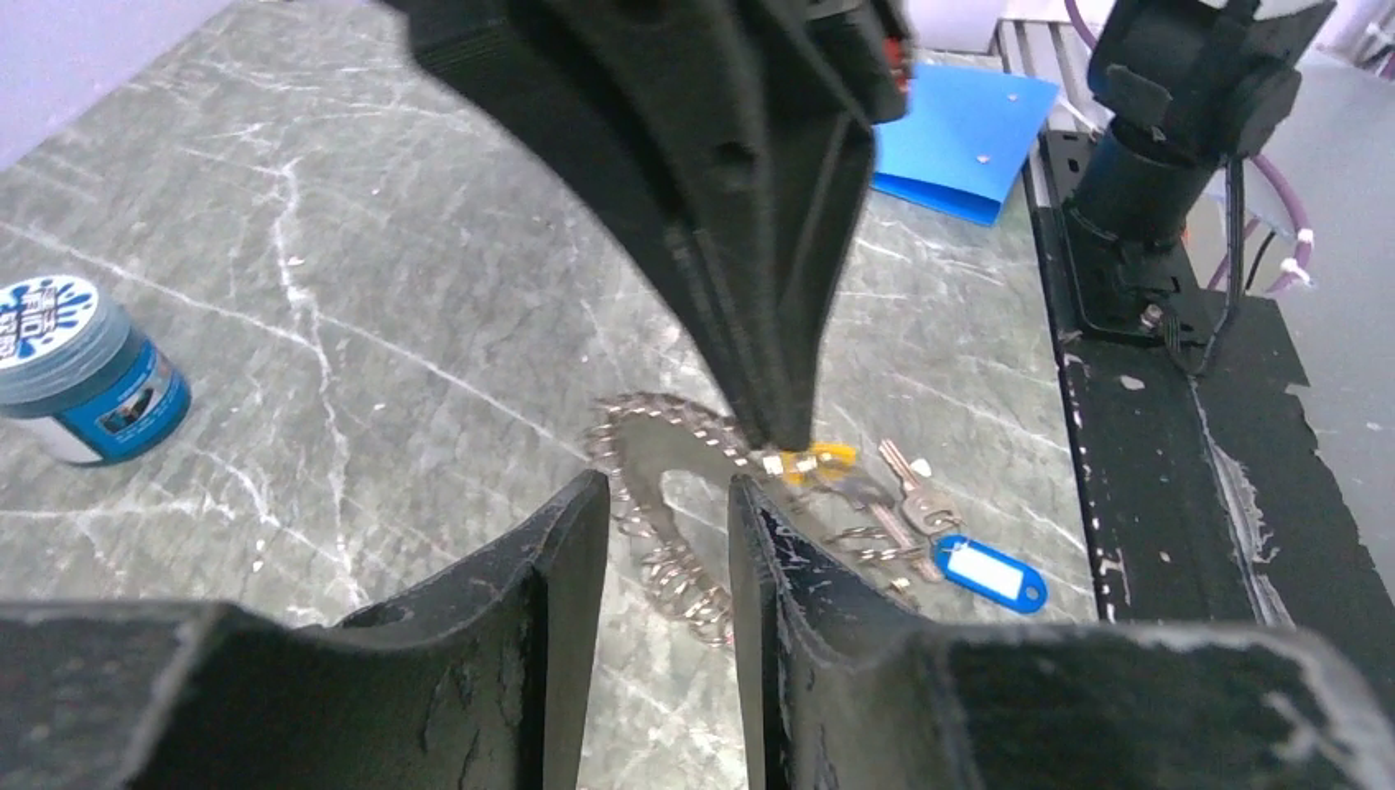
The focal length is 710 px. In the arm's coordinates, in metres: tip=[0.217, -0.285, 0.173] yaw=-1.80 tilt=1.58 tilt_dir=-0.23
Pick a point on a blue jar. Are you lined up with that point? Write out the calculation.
Blue jar: at (94, 390)
Where the gripper would land if lowered straight down: (695, 712)
Gap right in the image ≈ -0.268 m
Gap up in the image ≈ 0.120 m
Image right, in the arm's axes = (cos(yaw), sin(yaw)) = (cos(-1.80), sin(-1.80)) = (-0.227, -0.974)
Image up, in the arm's axes = (-sin(yaw), cos(yaw)) = (0.974, -0.227)
Move = gap right × image right + gap up × image up = -0.268 × (-0.227, -0.974) + 0.120 × (0.974, -0.227) = (0.178, 0.234) m
Target = tip + move = (0.217, -0.285) + (0.178, 0.234) = (0.395, -0.051) m
Length of the move = √(0.178² + 0.234²) = 0.294 m
Lined up (within 0.02 m)? 0.294 ≥ 0.02, so no
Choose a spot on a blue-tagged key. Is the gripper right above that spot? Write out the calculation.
Blue-tagged key: at (981, 568)
Where the gripper would land if lowered straight down: (695, 712)
Gap right in the image ≈ 0.123 m
Gap up in the image ≈ 0.057 m
Image right, in the arm's axes = (cos(yaw), sin(yaw)) = (cos(-1.80), sin(-1.80)) = (-0.227, -0.974)
Image up, in the arm's axes = (-sin(yaw), cos(yaw)) = (0.974, -0.227)
Move = gap right × image right + gap up × image up = 0.123 × (-0.227, -0.974) + 0.057 × (0.974, -0.227) = (0.028, -0.133) m
Target = tip + move = (0.217, -0.285) + (0.028, -0.133) = (0.245, -0.418) m
Length of the move = √(0.028² + (-0.133)²) = 0.136 m
Lined up (within 0.02 m)? 0.136 ≥ 0.02, so no
